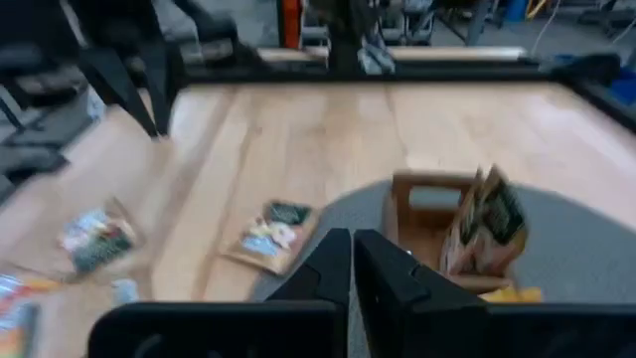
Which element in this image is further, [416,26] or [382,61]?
[416,26]

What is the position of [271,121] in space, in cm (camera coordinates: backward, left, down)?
(-44.7, 6.8, -8.1)

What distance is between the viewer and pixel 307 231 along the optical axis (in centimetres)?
28.3

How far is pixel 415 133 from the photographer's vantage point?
41.8cm

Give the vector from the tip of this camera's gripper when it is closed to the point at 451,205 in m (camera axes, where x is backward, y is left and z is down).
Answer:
(-0.156, -0.095, 0.001)

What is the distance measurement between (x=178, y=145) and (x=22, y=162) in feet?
0.564

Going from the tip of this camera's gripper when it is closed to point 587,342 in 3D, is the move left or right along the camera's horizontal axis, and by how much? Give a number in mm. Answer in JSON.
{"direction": "right", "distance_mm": 21}

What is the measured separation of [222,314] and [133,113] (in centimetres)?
26.0

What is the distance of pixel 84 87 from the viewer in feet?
0.843

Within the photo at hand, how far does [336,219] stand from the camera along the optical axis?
30.3cm

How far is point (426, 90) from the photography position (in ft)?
1.701

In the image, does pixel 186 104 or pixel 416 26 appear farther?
pixel 416 26

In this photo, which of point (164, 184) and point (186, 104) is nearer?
point (164, 184)

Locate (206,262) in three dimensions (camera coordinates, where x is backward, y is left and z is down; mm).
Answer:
(-268, 95, 66)

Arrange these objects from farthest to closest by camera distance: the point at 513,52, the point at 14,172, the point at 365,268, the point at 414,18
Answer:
the point at 414,18
the point at 513,52
the point at 14,172
the point at 365,268

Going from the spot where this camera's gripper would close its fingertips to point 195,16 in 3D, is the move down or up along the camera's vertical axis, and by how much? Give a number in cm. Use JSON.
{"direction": "up", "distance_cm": 16.0}

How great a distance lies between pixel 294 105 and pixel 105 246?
0.994 ft

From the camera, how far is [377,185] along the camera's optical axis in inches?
13.38

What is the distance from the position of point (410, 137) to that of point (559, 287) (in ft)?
0.741

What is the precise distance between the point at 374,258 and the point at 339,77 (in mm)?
500

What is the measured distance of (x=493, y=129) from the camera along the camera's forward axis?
423 mm

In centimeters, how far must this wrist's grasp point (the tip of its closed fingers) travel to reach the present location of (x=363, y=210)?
20.5

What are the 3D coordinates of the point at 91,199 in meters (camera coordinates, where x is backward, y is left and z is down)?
(-0.330, 0.233, 0.018)

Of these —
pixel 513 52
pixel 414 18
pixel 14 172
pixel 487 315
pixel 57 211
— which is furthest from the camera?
pixel 414 18

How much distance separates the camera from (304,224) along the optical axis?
0.952 feet

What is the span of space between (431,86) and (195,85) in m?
0.393

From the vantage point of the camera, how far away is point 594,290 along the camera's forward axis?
24.0cm
